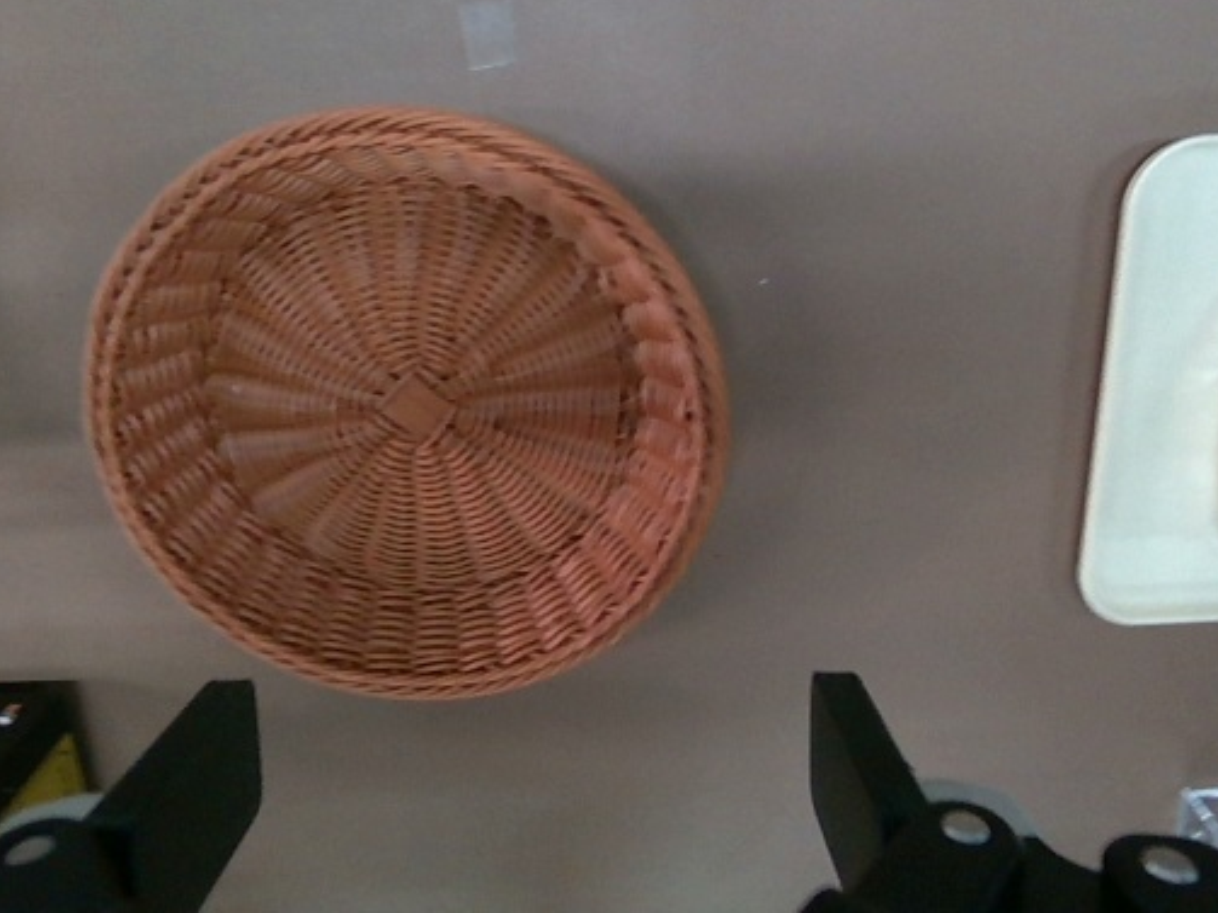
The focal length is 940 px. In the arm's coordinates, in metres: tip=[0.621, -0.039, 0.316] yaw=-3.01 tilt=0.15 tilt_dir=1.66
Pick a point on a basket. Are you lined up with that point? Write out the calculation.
Basket: at (408, 405)
Where the gripper would land: (572, 259)
Error right in the image ~ -0.086 m
Error up in the image ~ -0.076 m
Image right, in the arm's axes = (cos(yaw), sin(yaw)) = (cos(-3.01), sin(-3.01)) = (-0.991, -0.131)
Image up, in the arm's axes = (-sin(yaw), cos(yaw)) = (0.131, -0.991)
Move = error right * image right + error up * image up = -0.086 * (-0.991, -0.131) + (-0.076) * (0.131, -0.991) = (0.075, 0.087) m
New position = tip + move = (0.621, -0.039) + (0.075, 0.087) = (0.696, 0.048) m
Distance to move = sqrt(0.075**2 + 0.087**2) = 0.115 m
Lined up (within 0.02 m)? 0.115 >= 0.02, so no
